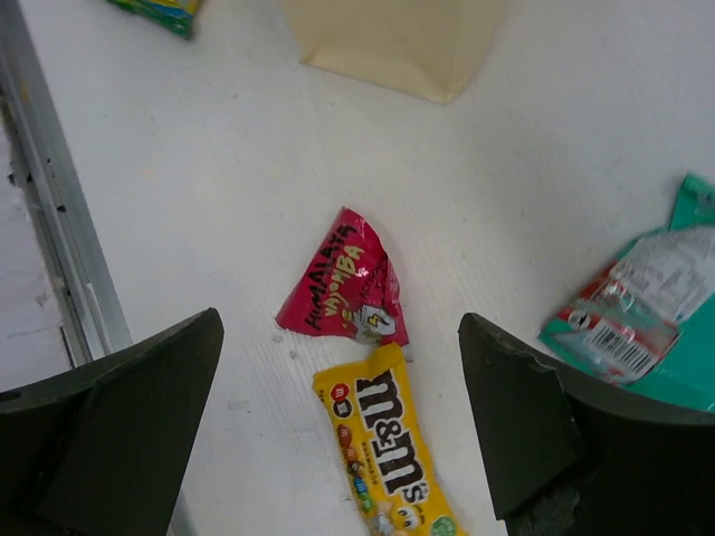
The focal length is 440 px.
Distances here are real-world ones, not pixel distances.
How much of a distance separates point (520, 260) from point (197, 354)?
0.222 meters

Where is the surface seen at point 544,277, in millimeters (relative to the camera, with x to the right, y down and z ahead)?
(121, 2, 284)

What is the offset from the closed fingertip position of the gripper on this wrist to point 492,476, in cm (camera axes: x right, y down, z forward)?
(4.3, 3.8, -3.2)

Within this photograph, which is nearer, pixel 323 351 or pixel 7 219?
pixel 323 351

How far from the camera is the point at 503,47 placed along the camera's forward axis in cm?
29.9

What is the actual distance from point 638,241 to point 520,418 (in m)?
0.228

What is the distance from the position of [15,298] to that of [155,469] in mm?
299

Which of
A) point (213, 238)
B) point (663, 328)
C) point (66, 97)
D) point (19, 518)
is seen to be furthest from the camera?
point (66, 97)

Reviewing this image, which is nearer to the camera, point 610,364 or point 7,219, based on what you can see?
point 610,364

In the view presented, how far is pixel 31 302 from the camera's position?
0.317 m

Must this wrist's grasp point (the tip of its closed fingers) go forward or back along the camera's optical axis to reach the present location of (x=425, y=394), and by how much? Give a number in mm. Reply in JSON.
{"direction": "forward", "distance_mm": 136}

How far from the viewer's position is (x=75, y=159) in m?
0.327

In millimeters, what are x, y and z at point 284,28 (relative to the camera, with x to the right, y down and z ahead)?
(-54, -180, 317)

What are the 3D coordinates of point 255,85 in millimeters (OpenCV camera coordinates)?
(-75, -138, 316)

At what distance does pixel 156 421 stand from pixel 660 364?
265 millimetres

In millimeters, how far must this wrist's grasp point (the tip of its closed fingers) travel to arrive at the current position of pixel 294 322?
140

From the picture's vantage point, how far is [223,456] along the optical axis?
296 millimetres

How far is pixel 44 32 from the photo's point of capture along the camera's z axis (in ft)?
1.113

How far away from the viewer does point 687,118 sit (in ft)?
0.926

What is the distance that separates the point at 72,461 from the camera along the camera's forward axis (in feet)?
0.240

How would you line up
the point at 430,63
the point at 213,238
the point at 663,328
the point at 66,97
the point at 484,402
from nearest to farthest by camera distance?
1. the point at 484,402
2. the point at 663,328
3. the point at 430,63
4. the point at 213,238
5. the point at 66,97

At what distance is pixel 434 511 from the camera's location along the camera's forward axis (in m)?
0.258

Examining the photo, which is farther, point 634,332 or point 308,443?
point 308,443

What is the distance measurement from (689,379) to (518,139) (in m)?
0.176

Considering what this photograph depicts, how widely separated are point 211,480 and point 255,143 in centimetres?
23.6

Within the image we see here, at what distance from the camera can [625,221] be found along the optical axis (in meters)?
0.281

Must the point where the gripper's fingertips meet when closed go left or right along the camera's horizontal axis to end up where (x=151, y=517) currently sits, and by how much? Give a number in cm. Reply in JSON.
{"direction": "left", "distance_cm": 4.2}
